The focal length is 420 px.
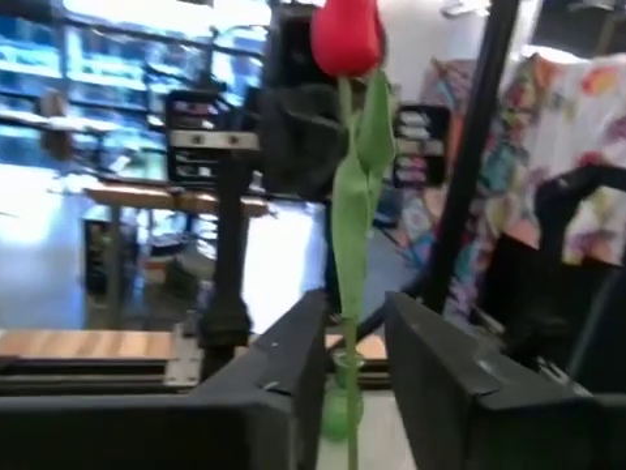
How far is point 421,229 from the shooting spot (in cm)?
359.9

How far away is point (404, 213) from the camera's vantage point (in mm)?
3823

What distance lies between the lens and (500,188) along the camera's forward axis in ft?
9.113

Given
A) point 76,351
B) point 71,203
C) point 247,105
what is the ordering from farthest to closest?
1. point 71,203
2. point 76,351
3. point 247,105

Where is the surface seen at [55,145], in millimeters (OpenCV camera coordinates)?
(-2444, -847, 4005)

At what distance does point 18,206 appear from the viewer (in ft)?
12.483

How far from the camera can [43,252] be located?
3.052 meters

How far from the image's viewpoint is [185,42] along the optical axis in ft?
14.163

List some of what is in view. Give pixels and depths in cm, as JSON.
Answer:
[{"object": "held flower", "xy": [347, 33], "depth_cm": 18.7}]

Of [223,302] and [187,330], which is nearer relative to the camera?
[223,302]

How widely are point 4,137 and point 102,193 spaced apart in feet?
9.905

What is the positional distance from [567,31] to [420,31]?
2117mm

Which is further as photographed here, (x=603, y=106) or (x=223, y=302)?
(x=603, y=106)

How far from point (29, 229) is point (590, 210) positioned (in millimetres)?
3952

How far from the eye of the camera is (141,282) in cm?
236.2

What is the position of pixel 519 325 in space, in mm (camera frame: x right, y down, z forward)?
(417, 183, 842)

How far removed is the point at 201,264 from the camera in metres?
2.241

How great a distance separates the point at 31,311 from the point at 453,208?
2485 mm
